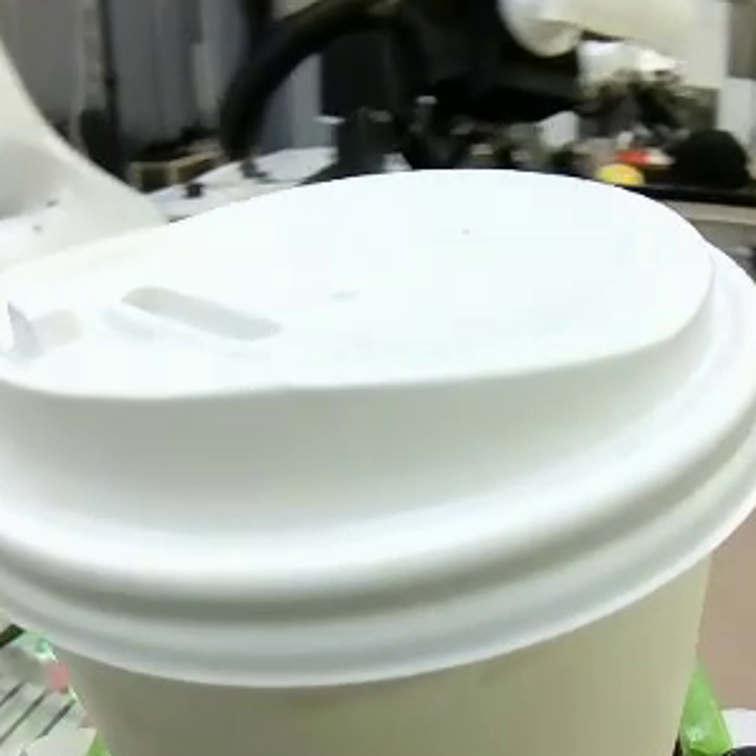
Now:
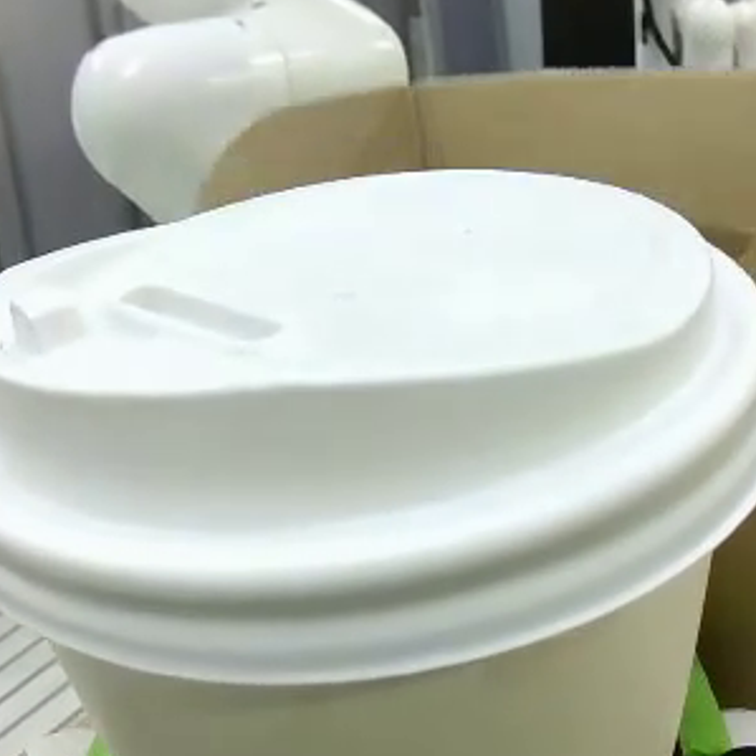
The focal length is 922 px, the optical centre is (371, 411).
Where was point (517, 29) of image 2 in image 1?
hidden
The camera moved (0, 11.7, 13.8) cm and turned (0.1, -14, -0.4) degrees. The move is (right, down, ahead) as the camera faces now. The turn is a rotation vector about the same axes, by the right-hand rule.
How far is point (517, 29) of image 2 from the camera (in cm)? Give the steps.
In image 1: hidden, so can't triangulate
Depth ≈ 603.8 cm
